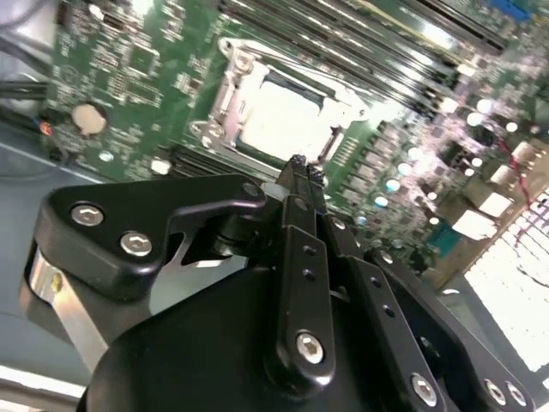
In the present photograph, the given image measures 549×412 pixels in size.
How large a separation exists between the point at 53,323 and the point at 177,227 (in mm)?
36

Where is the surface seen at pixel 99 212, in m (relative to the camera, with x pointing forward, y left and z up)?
(0.074, 0.038, -0.002)

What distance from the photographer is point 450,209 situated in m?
0.243

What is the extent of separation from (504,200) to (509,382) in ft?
0.569

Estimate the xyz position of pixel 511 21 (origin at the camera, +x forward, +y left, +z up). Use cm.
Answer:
(19.4, -13.7, 10.6)

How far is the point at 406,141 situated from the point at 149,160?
0.178 metres

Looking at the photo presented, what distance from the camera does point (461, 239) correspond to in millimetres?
255

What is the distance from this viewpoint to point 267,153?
22.8 centimetres

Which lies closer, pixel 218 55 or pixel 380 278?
pixel 380 278

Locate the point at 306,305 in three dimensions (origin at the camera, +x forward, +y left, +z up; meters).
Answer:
(0.072, -0.007, -0.021)

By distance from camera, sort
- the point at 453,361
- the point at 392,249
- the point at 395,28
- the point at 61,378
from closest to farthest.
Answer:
the point at 453,361 → the point at 61,378 → the point at 395,28 → the point at 392,249

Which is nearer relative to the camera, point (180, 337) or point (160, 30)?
point (180, 337)

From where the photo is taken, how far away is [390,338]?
0.240 ft

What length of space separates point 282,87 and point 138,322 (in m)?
0.172

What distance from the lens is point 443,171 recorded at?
241mm

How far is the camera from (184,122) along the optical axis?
0.742 feet

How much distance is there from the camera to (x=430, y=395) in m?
0.064

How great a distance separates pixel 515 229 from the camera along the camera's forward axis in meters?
0.216

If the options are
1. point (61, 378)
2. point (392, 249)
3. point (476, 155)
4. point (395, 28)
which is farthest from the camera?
point (392, 249)

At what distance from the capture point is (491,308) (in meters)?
0.210

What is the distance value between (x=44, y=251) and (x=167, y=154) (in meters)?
0.158

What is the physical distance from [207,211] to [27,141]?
0.220 m
